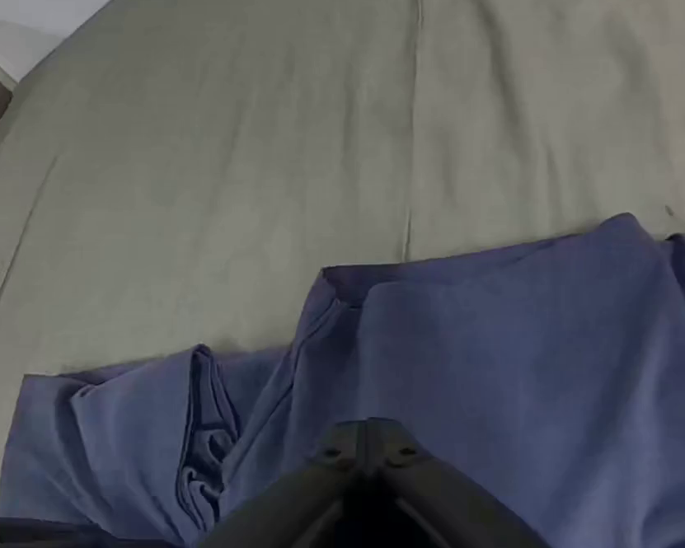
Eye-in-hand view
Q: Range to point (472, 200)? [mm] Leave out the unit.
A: 232
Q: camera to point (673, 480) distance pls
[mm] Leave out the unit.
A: 125
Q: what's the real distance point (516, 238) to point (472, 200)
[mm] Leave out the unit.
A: 33
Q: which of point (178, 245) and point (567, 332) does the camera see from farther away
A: point (178, 245)
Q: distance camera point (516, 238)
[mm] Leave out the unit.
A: 212
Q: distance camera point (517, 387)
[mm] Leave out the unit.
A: 155
